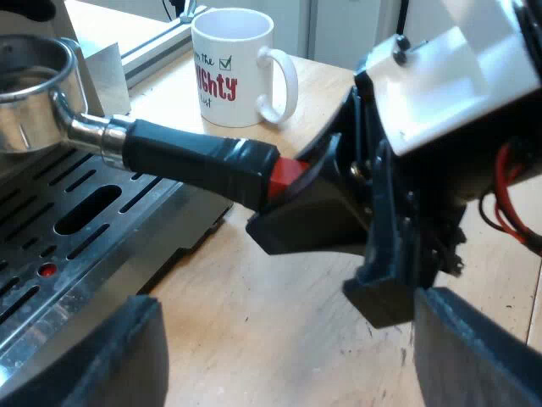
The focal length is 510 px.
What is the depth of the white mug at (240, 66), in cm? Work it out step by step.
Physical size ≈ 9.8 cm
Edge pixels: (197, 71), (291, 61)
Apparent size = √((291 − 197)² + (71 − 61)²) = 95 px
Distance from the camera = focal length × physical size / apparent size = 510 × 9.8 / 95 = 52.6 cm
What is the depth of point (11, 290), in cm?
30.2
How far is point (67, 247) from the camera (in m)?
0.328
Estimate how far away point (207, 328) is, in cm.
35.3
